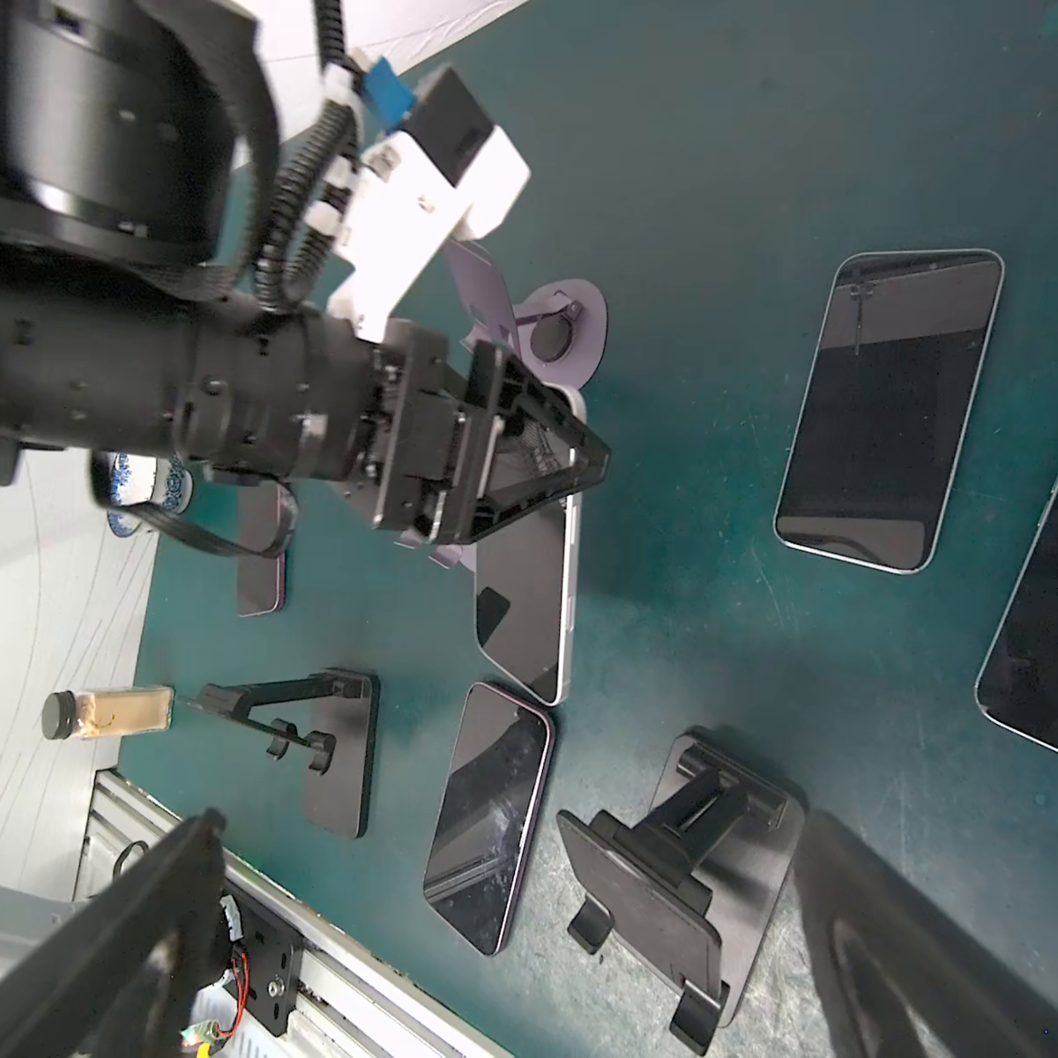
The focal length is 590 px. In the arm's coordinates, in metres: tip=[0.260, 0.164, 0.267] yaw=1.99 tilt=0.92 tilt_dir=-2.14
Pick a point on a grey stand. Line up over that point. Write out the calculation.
Grey stand: pixel (339, 692)
Where the gripper would land: (806, 743)
Gap right in the image ≈ -0.325 m
Gap up in the image ≈ 0.021 m
Image right, in the arm's axes = (cos(yaw), sin(yaw)) = (cos(1.99), sin(1.99)) = (-0.407, 0.913)
Image up, in the arm's axes = (-sin(yaw), cos(yaw)) = (-0.913, -0.407)
Move = gap right * image right + gap up * image up = -0.325 * (-0.407, 0.913) + 0.021 * (-0.913, -0.407) = (0.113, -0.305) m
Goal = tip + move = (0.260, 0.164) + (0.113, -0.305) = (0.373, -0.141) m
Length of the move = sqrt(0.113^2 + (-0.305)^2) = 0.325 m
Already lined up (within 0.02 m)? 0.325 >= 0.02, so no
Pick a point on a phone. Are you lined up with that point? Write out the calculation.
Phone: pixel (910, 310)
Where the gripper would land: (806, 743)
Gap right in the image ≈ 0.072 m
Gap up in the image ≈ 0.197 m
Image right, in the arm's axes = (cos(yaw), sin(yaw)) = (cos(1.99), sin(1.99)) = (-0.407, 0.913)
Image up, in the arm's axes = (-sin(yaw), cos(yaw)) = (-0.913, -0.407)
Move = gap right * image right + gap up * image up = 0.072 * (-0.407, 0.913) + 0.197 * (-0.913, -0.407) = (-0.209, -0.014) m
Goal = tip + move = (0.260, 0.164) + (-0.209, -0.014) = (0.051, 0.150) m
Length of the move = sqrt((-0.209)^2 + (-0.014)^2) = 0.209 m
Lined up (within 0.02 m)? 0.209 >= 0.02, so no
